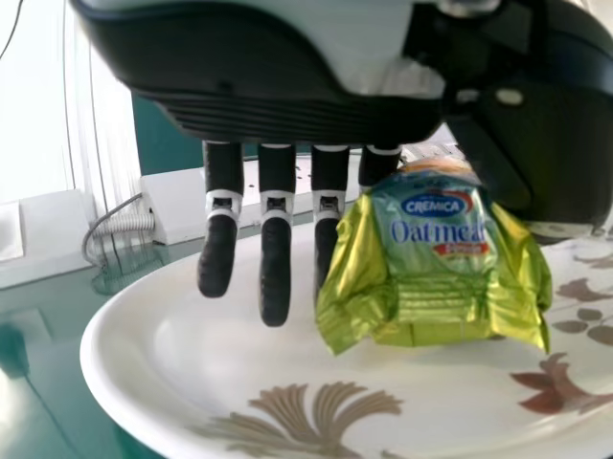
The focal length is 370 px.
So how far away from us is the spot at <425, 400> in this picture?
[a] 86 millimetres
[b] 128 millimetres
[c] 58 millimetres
[a]
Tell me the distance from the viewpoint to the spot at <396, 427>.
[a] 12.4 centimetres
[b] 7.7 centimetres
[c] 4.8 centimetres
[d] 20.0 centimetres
[b]
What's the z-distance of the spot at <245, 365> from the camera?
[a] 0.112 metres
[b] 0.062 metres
[a]
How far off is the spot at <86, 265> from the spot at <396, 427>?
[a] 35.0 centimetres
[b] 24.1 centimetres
[a]
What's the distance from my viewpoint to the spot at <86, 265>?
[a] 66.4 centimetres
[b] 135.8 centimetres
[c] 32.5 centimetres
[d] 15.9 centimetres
[c]
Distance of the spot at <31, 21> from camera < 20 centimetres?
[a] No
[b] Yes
[a]
